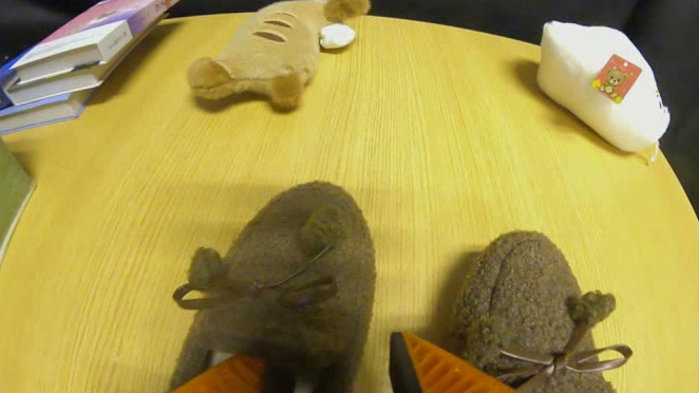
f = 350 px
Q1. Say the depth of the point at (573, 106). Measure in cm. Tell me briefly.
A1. Looks like 32.2 centimeters.

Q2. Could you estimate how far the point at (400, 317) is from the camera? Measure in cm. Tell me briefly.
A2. Roughly 19.9 centimeters.

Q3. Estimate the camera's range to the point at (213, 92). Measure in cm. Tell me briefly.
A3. The camera is 29.1 centimeters from the point at (213, 92).

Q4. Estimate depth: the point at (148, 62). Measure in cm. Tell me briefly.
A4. Depth: 39.6 centimeters.

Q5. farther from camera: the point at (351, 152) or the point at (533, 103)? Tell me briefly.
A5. It's the point at (533, 103).

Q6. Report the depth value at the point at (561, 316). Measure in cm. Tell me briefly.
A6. The camera is 13.6 centimeters from the point at (561, 316).

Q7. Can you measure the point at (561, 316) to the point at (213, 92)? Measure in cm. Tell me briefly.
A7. The distance is about 32.8 centimeters.

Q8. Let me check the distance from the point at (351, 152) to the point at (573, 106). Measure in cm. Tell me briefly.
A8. It comes to 26.7 centimeters.

